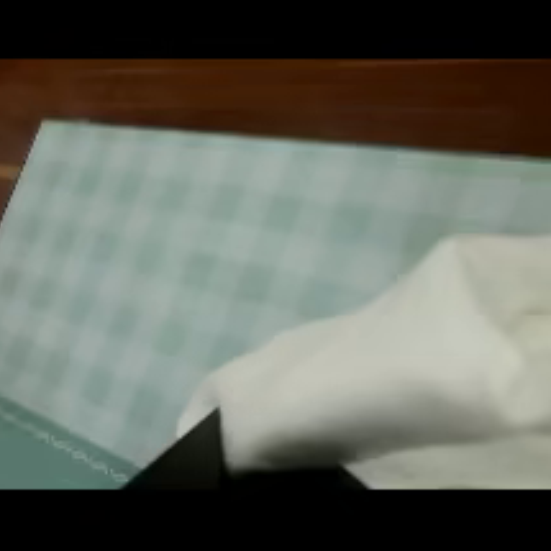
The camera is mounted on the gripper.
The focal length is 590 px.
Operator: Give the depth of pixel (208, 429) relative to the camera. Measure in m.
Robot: The camera is 0.168 metres from pixel (208, 429).
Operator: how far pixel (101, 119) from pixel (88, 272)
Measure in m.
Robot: Roughly 0.229 metres in a straight line.
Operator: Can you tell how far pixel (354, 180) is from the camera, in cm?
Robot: Roughly 59.0 centimetres.
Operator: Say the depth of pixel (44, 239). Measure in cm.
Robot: Depth: 77.9 centimetres.
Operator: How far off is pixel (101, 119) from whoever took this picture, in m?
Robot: Its depth is about 0.809 metres.
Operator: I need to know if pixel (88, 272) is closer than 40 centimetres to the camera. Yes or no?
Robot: no
